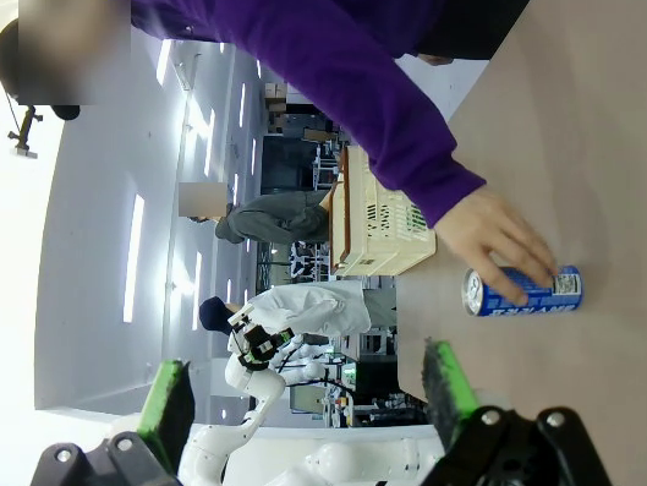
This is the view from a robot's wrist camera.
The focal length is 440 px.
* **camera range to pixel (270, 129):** 534 centimetres
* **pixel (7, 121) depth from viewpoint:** 206 centimetres
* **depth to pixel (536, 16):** 50 centimetres
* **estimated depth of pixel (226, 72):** 489 centimetres
